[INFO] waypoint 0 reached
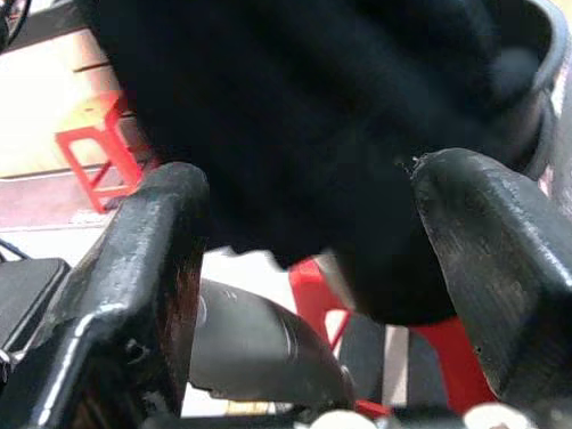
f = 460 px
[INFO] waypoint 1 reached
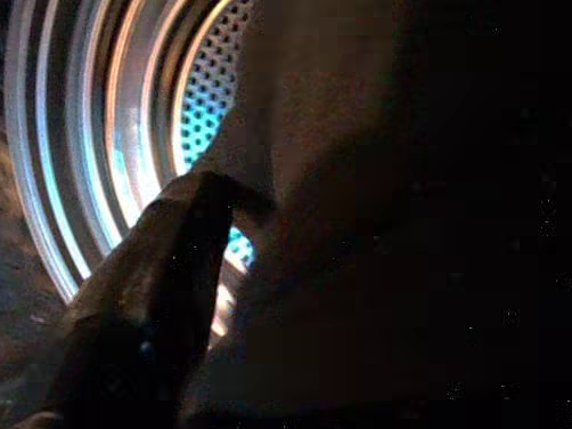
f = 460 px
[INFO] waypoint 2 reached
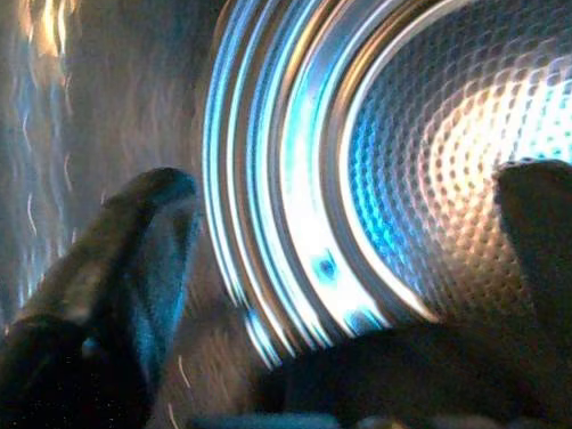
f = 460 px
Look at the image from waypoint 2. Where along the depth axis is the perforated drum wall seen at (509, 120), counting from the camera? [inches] 16.0
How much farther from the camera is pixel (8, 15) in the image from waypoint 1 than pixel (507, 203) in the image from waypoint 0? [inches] 12.6
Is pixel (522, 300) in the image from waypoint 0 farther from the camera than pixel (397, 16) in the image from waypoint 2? no
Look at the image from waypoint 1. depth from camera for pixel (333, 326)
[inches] 3.0
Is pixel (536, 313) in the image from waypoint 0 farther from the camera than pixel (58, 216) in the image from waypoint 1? no
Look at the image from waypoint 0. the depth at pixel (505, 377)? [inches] 2.7
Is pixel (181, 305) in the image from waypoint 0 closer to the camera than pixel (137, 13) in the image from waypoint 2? yes
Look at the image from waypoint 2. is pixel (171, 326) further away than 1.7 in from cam yes
